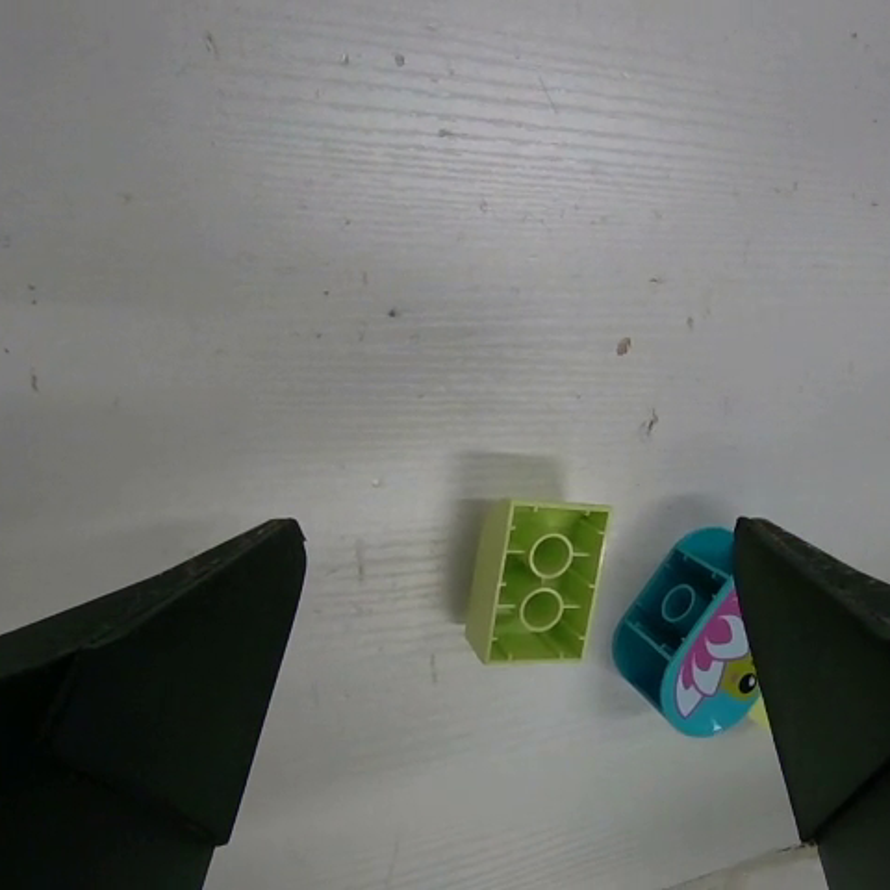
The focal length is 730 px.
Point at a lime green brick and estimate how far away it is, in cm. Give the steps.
Location: (536, 581)
Opposite edges: (521, 662), (548, 503)
Span in pixels = √((548 − 521)² + (662 − 503)²) = 161 px
Physical span ≈ 4.6 cm
Depth = focal length × physical span / span in pixels = 730 × 4.6 / 161 = 20.9 cm
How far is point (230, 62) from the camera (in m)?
0.167
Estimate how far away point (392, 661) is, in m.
0.213
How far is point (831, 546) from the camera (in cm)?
27.2
